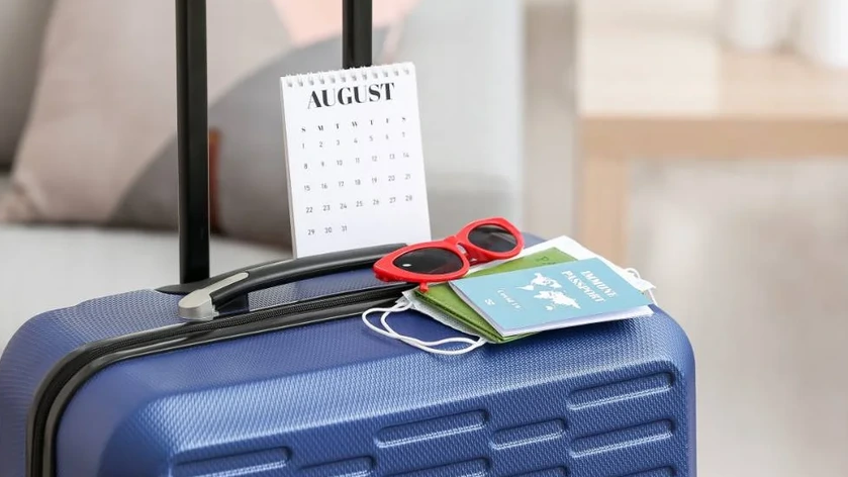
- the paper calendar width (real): 11 cm
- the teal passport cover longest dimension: 14 cm
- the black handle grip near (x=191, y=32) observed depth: 166 cm
